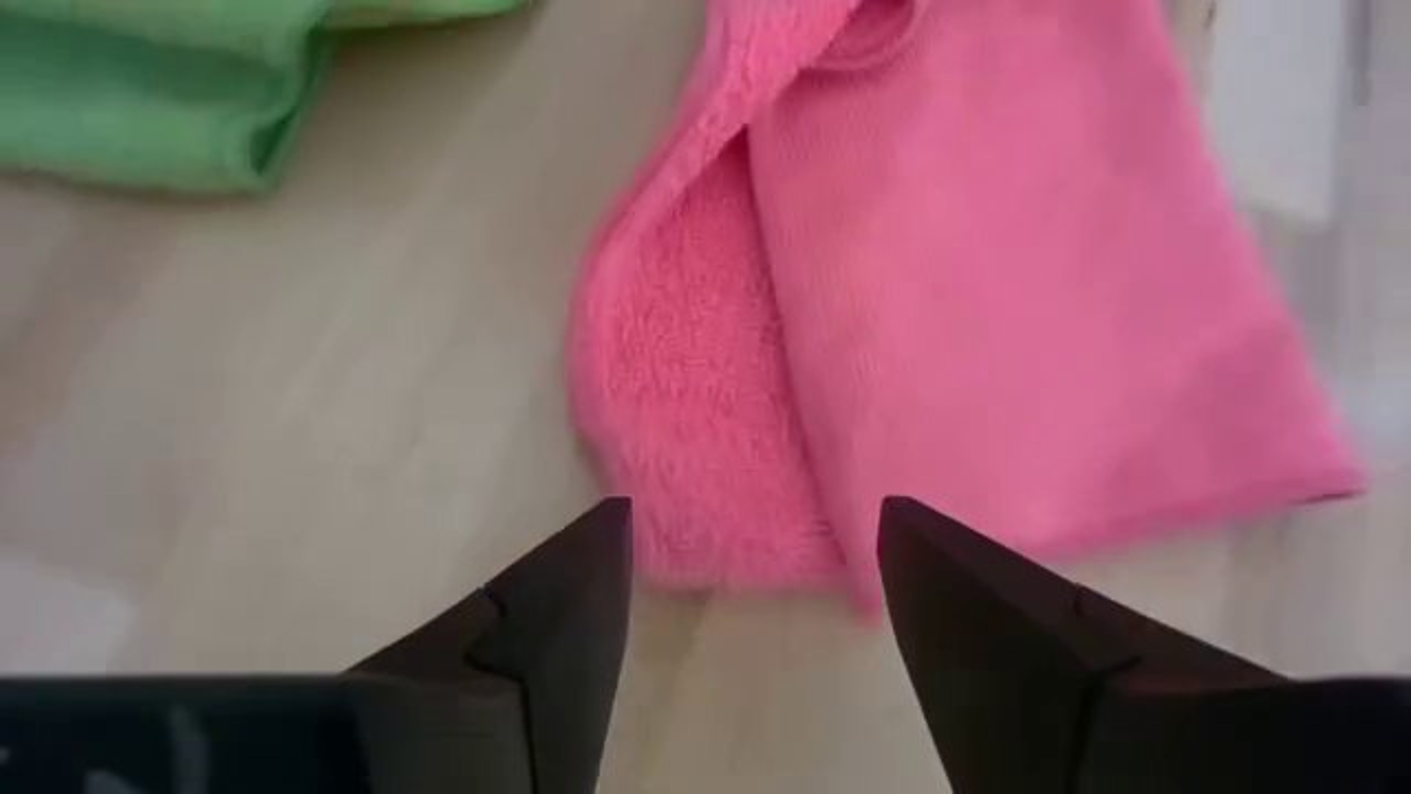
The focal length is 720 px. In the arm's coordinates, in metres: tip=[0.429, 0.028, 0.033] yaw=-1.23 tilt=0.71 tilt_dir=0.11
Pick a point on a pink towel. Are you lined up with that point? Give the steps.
Pink towel: pixel (929, 296)
Going straight down, the gripper lands at: (727, 547)
Offset right in the image: about 0.047 m
Offset up in the image: about 0.057 m
Image right, in the arm's axes = (cos(yaw), sin(yaw)) = (cos(-1.23), sin(-1.23)) = (0.334, -0.942)
Image up, in the arm's axes = (-sin(yaw), cos(yaw)) = (0.942, 0.334)
Move = offset right * image right + offset up * image up = 0.047 * (0.334, -0.942) + 0.057 * (0.942, 0.334) = (0.069, -0.025) m
New position = tip + move = (0.429, 0.028) + (0.069, -0.025) = (0.498, 0.003) m
Distance to move = sqrt(0.069^2 + (-0.025)^2) = 0.073 m
Lined up (within 0.02 m)? 0.073 >= 0.02, so no
